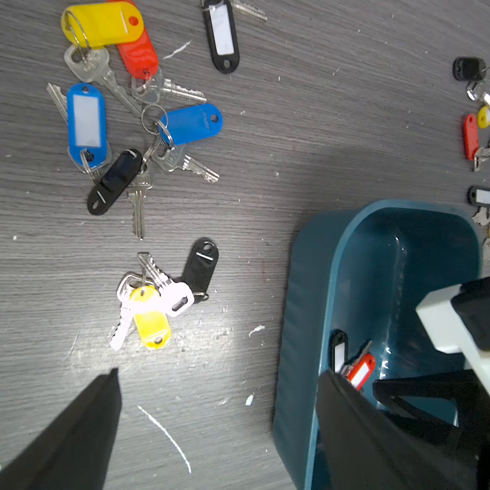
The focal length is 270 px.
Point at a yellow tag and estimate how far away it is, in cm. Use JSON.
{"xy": [112, 23], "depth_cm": 17.0}
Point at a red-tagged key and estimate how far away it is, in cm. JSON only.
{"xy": [139, 55], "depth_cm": 17.9}
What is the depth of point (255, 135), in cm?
22.0
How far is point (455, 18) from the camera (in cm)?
28.5
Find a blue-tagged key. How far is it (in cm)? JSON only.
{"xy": [196, 121], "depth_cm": 19.9}
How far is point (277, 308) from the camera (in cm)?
24.5
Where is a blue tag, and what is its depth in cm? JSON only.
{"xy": [85, 97], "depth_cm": 17.3}
